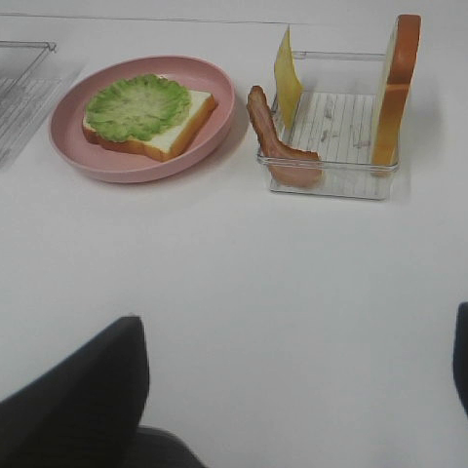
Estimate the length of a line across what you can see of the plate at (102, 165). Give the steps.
Physical span ≈ 19.9 cm
Edge pixels: (51, 138), (234, 101)
Span in the image = √((234 - 51)² + (138 - 101)²) = 187 px
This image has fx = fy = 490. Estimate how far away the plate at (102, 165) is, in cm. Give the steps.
Depth = focal length · physical span / span in the image = 490 · 19.9 / 187 = 52.1 cm
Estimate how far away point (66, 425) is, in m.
0.081
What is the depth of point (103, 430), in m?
0.095
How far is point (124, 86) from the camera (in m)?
0.577
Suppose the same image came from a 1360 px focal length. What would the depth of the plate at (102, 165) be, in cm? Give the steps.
Depth = focal length · physical span / span in the image = 1360 · 19.9 / 187 = 144.7 cm
